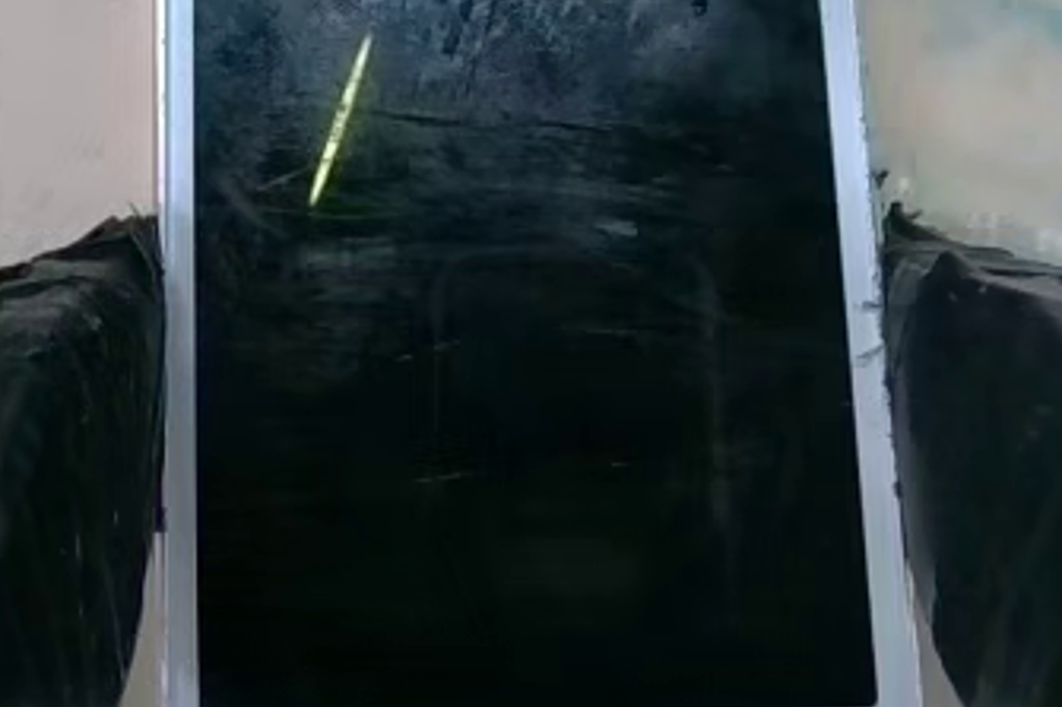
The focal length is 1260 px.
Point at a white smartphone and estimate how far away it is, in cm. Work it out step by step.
Pixel: (546, 638)
Edge pixels: (161, 191), (865, 186)
Apparent size = sqrt((865 - 161)^2 + (191 - 186)^2) = 704 px
Real size: about 5.4 cm
Distance = focal length * real size / apparent size = 1260 * 5.4 / 704 = 9.7 cm
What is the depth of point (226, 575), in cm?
9.2
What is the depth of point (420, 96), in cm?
9.9
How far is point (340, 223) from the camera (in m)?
0.10
